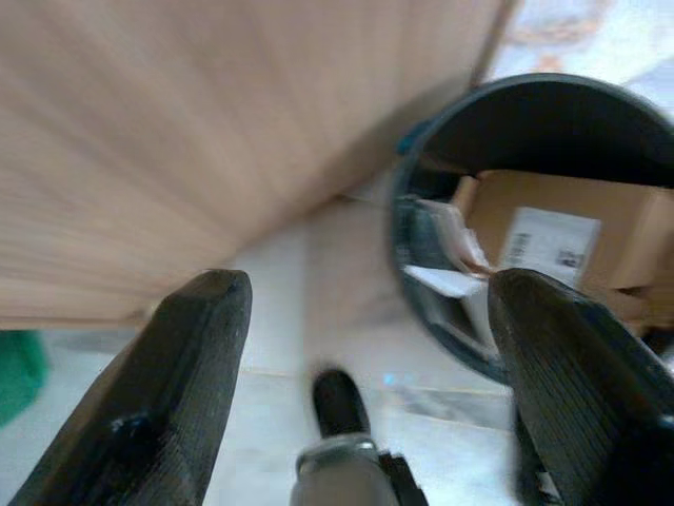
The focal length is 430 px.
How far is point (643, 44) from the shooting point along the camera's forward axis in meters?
0.702

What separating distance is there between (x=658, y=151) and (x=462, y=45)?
20.8 centimetres

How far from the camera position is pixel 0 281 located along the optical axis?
32.3 centimetres

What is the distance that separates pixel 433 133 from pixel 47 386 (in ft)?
2.238

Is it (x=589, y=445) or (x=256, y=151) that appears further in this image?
(x=256, y=151)

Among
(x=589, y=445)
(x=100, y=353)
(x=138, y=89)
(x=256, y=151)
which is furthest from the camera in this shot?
(x=100, y=353)

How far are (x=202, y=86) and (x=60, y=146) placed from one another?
8.4 cm

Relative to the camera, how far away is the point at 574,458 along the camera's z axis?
0.221 feet

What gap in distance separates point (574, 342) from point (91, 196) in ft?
1.000

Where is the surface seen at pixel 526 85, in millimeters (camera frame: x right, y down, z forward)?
(177, -155, 401)

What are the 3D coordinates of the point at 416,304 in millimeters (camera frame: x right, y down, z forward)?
(68, 47, 370)

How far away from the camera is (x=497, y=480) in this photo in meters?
0.590

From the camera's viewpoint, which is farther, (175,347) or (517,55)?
(517,55)

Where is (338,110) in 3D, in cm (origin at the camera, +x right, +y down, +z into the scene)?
(0.0, -12.1, 36.8)

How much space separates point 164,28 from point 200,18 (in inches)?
0.71

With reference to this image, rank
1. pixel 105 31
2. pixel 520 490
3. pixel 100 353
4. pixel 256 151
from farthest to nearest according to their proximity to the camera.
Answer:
1. pixel 100 353
2. pixel 520 490
3. pixel 256 151
4. pixel 105 31

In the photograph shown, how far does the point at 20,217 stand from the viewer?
0.880 ft

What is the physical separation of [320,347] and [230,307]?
1.868 feet

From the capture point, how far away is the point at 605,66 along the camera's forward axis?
698 mm

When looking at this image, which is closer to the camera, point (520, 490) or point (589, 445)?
point (589, 445)

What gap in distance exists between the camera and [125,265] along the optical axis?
41.8cm

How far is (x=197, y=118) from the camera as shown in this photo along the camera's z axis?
27.4 cm

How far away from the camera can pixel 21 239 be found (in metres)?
0.289
